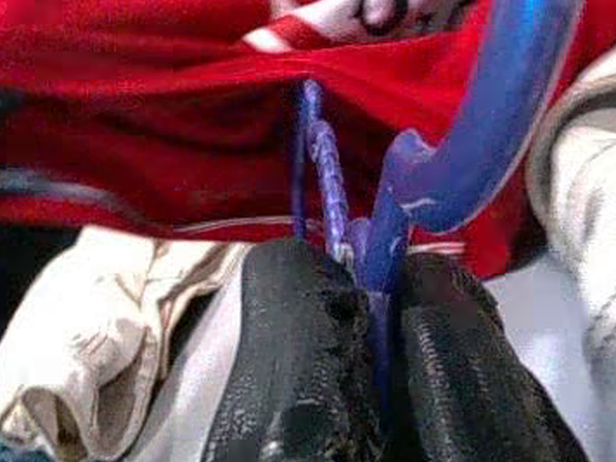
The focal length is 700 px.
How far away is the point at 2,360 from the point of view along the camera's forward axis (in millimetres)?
625

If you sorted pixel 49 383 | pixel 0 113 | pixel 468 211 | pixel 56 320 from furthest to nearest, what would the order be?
1. pixel 56 320
2. pixel 49 383
3. pixel 0 113
4. pixel 468 211

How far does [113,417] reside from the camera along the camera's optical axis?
517 mm

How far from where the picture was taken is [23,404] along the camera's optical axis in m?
0.47

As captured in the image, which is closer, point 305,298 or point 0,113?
point 305,298

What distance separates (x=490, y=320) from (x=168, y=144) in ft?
0.58

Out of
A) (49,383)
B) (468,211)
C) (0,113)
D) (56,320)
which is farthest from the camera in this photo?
(56,320)

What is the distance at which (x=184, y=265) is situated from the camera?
0.59 meters

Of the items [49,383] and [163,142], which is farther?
[49,383]

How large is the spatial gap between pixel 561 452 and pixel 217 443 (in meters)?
0.03

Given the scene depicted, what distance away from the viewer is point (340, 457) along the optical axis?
0.06 metres

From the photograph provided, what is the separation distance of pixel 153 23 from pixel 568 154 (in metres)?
0.14

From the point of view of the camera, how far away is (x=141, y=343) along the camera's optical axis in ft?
1.81

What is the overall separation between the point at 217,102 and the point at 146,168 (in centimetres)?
3.4

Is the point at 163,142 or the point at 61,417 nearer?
the point at 163,142

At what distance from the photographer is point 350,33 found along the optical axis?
0.805ft

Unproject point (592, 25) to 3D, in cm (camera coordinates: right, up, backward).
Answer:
(9.1, 6.6, -22.0)

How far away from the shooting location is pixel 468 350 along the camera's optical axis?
0.228ft

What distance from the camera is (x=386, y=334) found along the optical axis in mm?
79

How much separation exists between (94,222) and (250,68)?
0.07 metres

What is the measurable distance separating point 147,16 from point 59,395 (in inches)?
12.72

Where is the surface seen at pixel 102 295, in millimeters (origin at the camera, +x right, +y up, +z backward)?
(-174, -55, -594)

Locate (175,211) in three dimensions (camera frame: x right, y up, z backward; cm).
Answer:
(-4.7, 0.6, -24.6)
